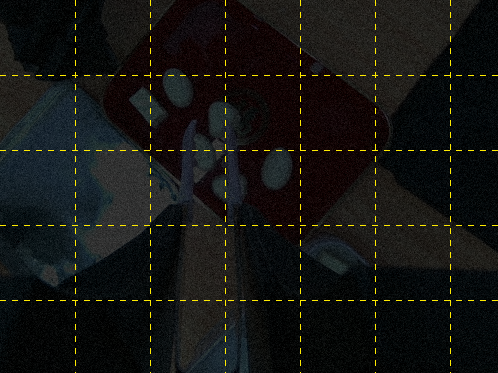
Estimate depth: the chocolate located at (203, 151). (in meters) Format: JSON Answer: {"value_m": 0.338}
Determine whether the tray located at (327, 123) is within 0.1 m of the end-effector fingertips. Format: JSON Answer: {"value": false}
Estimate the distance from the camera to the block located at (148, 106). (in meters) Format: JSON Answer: {"value_m": 0.346}
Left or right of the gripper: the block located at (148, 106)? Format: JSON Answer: {"value": "left"}
